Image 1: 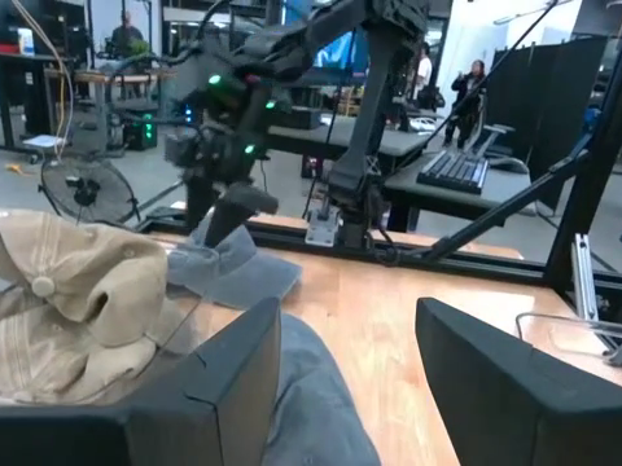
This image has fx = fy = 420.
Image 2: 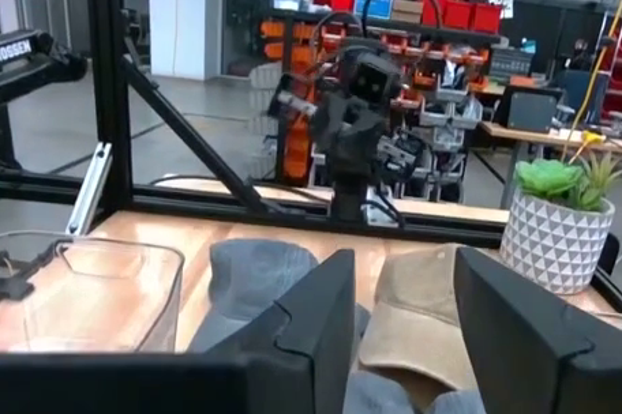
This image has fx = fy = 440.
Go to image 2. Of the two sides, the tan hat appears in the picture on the right.
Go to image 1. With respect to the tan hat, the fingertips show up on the right side of the frame.
